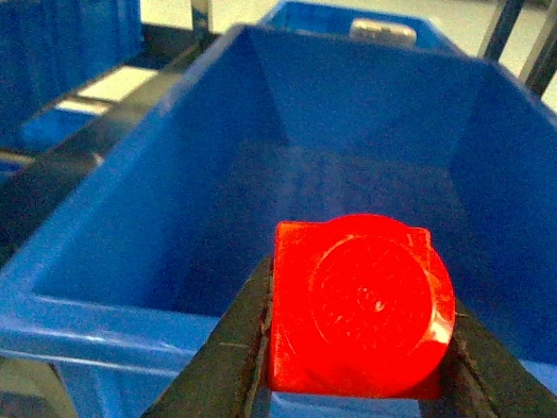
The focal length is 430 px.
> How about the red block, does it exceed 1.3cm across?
Yes.
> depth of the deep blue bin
~16.2cm.
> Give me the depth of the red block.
~7.0cm.
